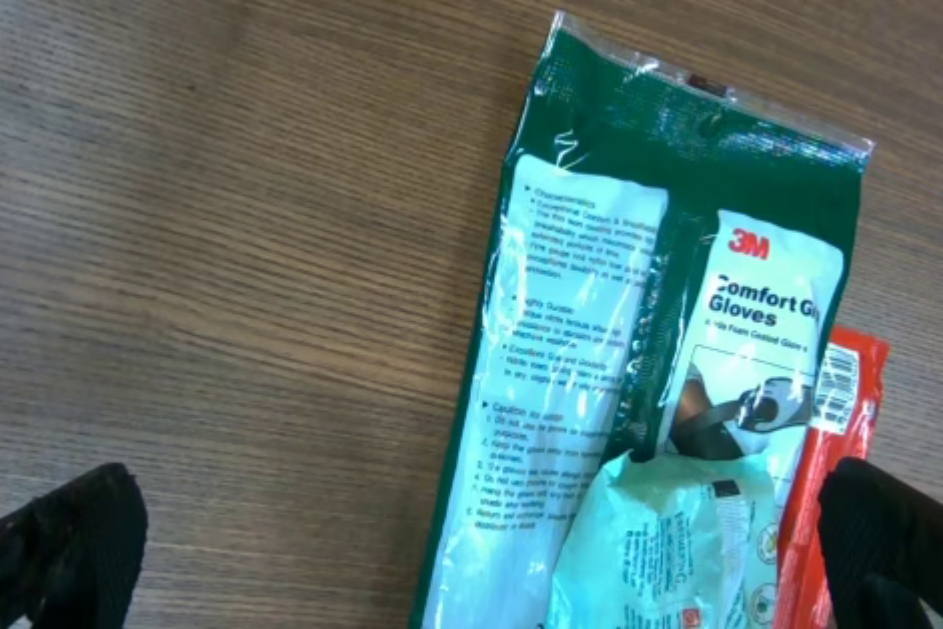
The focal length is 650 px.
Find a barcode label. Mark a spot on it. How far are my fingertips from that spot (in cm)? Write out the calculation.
Where the fingertips would meet: at (480, 500), depth ≈ 9.5 cm
Barcode label: at (839, 365), depth ≈ 23.8 cm
Forward = object depth - fingertip depth = 23.8 - 9.5 = 14.3 cm
Right of the fingertips ≈ 13.1 cm
Down from the fingertips ≈ 0.1 cm
Distance = √(forward² + right² + down²) = √(14.3² + 13.1² + 0.1²) = 19.4 cm
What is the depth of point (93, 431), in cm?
18.2
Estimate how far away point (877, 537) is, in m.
0.075
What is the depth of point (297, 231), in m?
0.195
